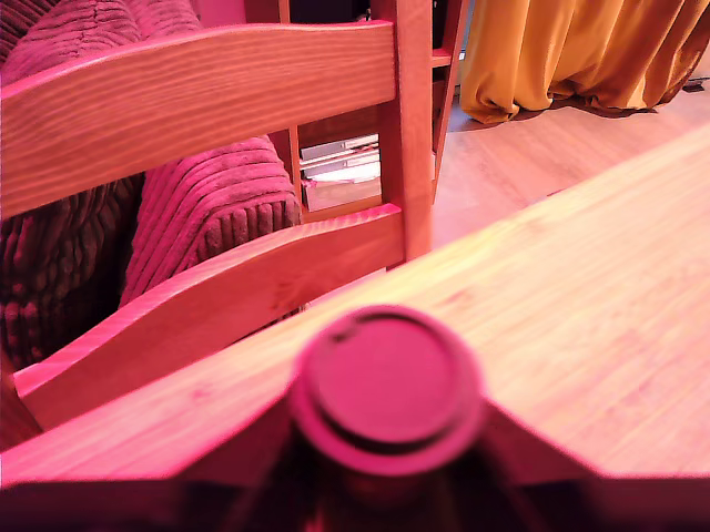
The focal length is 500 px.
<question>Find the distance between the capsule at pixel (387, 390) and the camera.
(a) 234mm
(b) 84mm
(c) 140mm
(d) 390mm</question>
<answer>b</answer>
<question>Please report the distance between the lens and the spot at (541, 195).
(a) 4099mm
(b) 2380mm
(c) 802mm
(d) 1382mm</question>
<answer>d</answer>
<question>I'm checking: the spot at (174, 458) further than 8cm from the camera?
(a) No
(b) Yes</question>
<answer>b</answer>
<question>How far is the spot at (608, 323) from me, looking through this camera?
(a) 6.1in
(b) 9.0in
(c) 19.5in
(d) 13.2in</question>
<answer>a</answer>
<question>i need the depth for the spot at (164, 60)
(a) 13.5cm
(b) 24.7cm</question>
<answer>b</answer>
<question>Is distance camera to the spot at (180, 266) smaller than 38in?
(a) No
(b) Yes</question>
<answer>b</answer>
